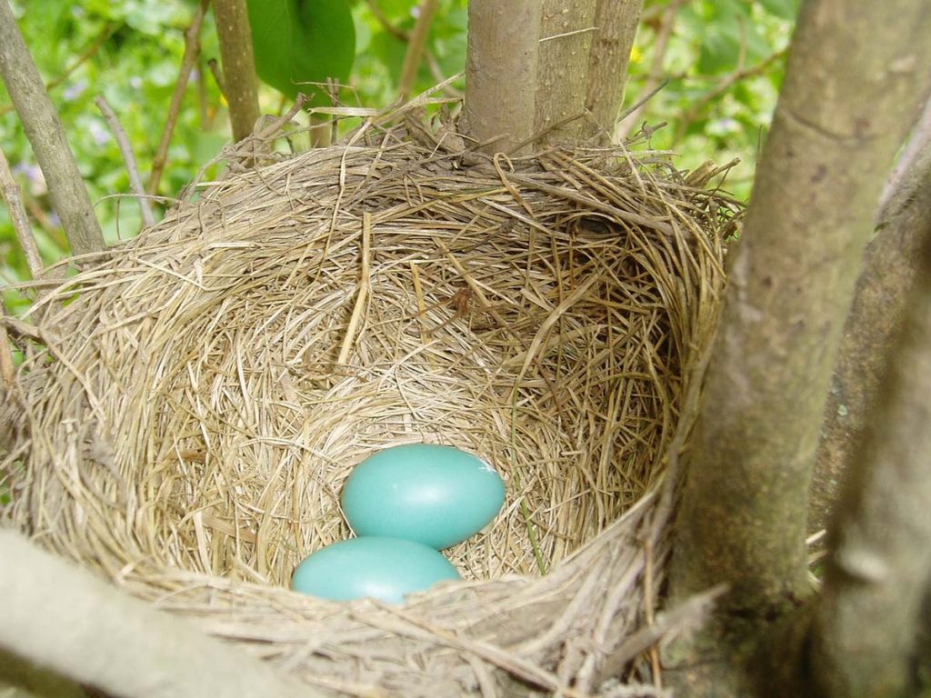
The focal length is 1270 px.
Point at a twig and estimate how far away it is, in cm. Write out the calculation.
Pixel: (362, 292)
Edges: (344, 363), (370, 214)
Span in the image = √((370 - 344)² + (363 - 214)²) = 151 px
Actual span ≈ 3.3 cm
Distance = focal length · actual span / span in the image = 1270 · 3.3 / 151 = 27.8 cm
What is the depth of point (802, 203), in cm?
17.2
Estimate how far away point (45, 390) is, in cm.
23.6
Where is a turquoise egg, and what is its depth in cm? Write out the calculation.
Pixel: (372, 570)
Edges: (292, 577), (452, 566)
Span in the image = √((452 - 292)² + (577 - 566)²) = 160 px
Actual span ≈ 3.0 cm
Distance = focal length · actual span / span in the image = 1270 · 3.0 / 160 = 23.8 cm
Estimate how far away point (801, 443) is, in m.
0.184
